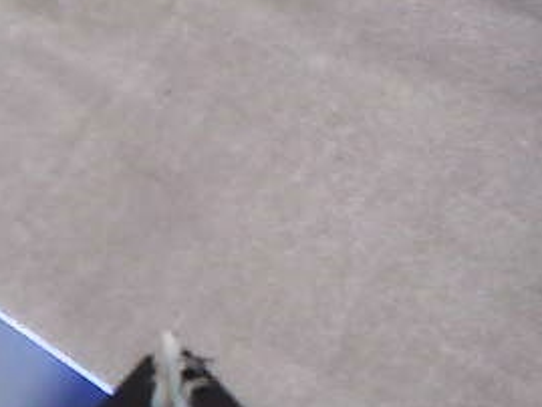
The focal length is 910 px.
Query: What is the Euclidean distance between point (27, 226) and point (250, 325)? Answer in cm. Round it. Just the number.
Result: 11
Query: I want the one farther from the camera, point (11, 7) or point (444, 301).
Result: point (11, 7)
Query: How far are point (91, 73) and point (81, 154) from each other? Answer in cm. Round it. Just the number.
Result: 4
